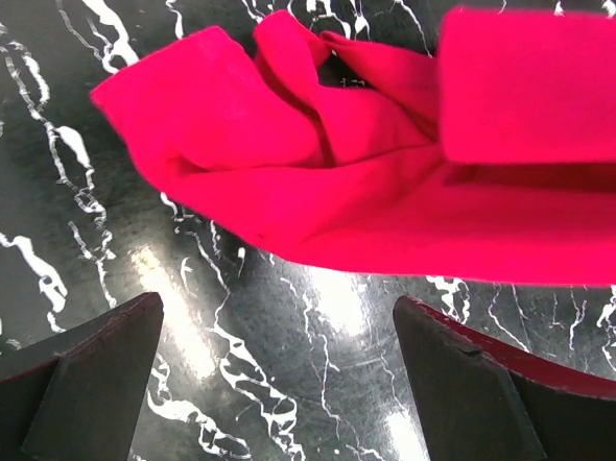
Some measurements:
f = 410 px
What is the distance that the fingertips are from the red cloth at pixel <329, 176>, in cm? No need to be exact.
11 cm
